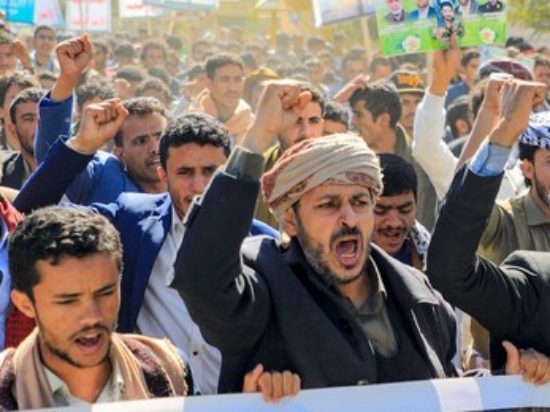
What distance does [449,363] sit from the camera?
3406 mm

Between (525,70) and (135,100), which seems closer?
(135,100)

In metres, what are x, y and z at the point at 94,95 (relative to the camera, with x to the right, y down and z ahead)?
(-1.03, -0.63, 7.62)

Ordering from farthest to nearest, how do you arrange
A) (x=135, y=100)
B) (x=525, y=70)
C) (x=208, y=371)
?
(x=525, y=70)
(x=135, y=100)
(x=208, y=371)

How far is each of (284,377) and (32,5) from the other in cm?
1423

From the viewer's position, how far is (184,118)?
180 inches

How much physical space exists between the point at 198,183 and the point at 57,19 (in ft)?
57.0

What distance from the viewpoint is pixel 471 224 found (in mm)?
3089

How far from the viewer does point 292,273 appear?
10.5 ft

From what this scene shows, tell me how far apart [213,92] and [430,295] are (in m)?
5.79

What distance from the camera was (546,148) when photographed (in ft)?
15.2

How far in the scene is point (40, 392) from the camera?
3.06m

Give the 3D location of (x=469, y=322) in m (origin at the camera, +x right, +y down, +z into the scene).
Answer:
(0.73, 0.44, 4.94)

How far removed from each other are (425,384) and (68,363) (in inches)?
32.9

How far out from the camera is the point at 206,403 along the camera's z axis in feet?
9.73

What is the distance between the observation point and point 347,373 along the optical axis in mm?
3126

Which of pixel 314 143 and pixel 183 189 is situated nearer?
pixel 314 143

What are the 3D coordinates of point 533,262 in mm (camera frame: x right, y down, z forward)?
(663, 145, 3351)

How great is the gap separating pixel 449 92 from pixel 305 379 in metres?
8.96

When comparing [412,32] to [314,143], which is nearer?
[314,143]

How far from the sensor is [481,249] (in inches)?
192

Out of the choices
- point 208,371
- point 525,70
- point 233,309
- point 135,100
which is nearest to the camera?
point 233,309

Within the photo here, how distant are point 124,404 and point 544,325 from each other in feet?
3.52
